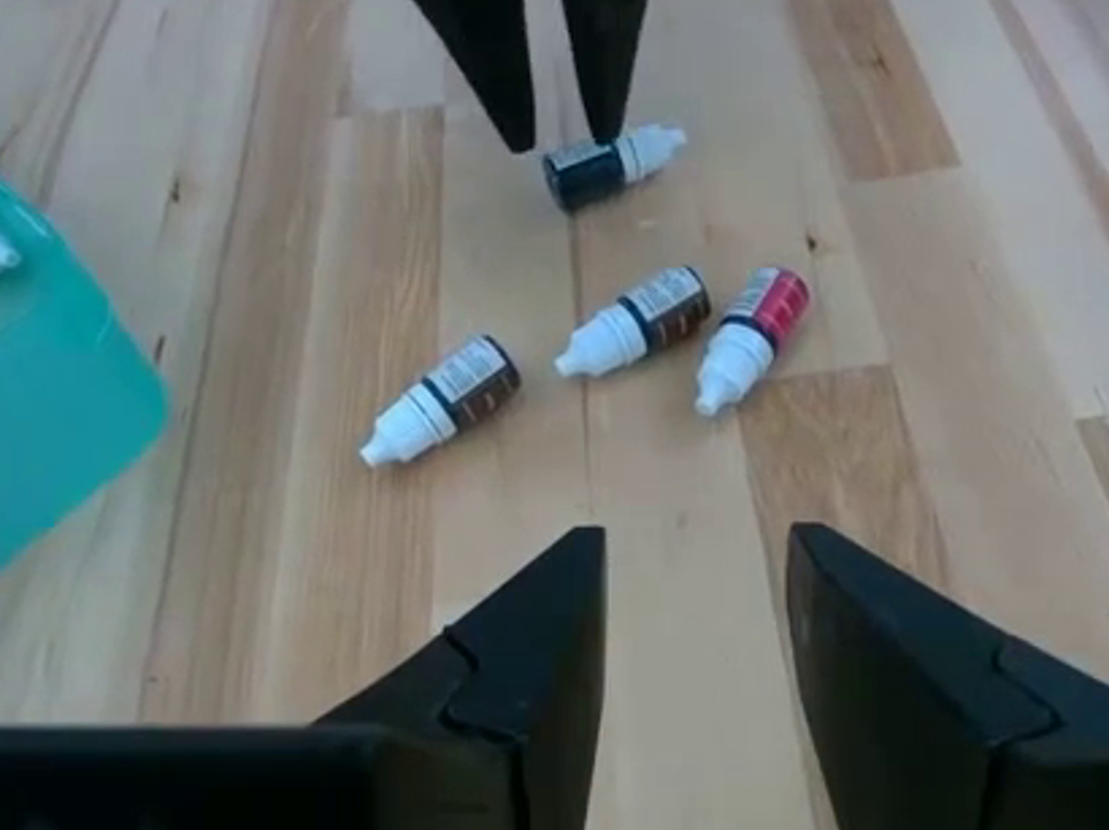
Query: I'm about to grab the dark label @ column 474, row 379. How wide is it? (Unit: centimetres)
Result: 2 centimetres
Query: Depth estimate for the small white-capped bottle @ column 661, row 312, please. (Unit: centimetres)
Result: 25 centimetres
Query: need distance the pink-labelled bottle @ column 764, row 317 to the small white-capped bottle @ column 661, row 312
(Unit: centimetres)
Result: 3 centimetres
